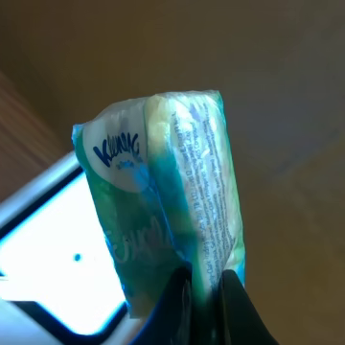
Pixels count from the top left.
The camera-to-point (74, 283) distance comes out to 0.15 metres.
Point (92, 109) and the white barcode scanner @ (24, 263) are 0.17 metres apart.
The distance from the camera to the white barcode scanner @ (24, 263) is 0.15 metres.
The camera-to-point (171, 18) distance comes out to 0.22 metres.
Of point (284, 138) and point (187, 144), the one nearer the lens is point (187, 144).
